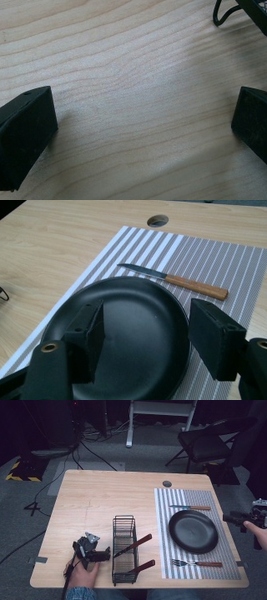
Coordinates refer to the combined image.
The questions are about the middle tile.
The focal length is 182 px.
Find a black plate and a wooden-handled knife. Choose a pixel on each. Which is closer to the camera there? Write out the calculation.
Black plate: pixel (131, 333), depth ≈ 26.7 cm
Wooden-handled knife: pixel (173, 277), depth ≈ 30.1 cm
Compare the depths: 26.7 < 30.1
Answer: black plate
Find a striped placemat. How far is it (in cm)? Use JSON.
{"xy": [213, 253], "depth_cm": 32.5}
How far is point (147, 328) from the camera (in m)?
0.265
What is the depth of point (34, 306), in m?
0.349
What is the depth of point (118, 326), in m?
0.278
